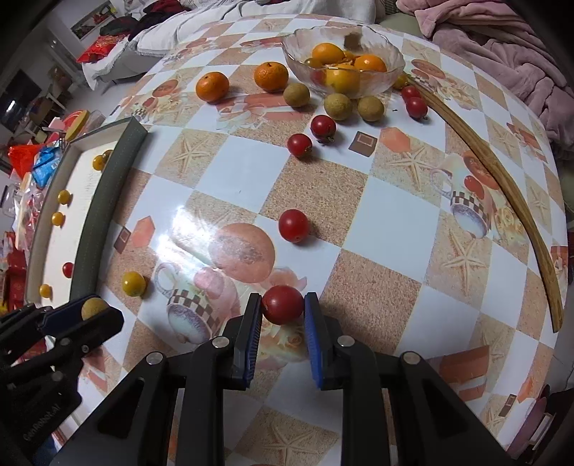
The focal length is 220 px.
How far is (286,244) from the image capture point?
157 mm

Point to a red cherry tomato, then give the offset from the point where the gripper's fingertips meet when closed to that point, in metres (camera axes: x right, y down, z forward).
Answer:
(282, 304), offset (-0.001, -0.006, -0.018)

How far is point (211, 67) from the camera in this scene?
237mm

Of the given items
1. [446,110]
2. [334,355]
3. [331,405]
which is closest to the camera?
[334,355]

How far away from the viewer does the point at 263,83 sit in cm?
18.5

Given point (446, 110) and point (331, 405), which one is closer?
point (331, 405)

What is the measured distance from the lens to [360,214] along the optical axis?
15.3cm

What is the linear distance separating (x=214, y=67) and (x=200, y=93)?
101mm

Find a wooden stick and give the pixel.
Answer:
(502, 172)

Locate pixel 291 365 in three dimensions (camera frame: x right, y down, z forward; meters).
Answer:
(0.007, 0.083, 0.136)

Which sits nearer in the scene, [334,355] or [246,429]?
[334,355]

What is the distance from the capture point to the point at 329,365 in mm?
71

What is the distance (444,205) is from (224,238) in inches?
7.11

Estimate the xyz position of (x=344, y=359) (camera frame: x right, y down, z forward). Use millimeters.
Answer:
(24, 43, 73)

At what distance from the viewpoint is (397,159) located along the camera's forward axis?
0.159m

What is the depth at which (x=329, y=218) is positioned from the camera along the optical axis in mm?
156

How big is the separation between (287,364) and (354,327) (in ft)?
0.171

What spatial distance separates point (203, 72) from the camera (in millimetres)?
236

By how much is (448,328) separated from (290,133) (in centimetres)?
21.0
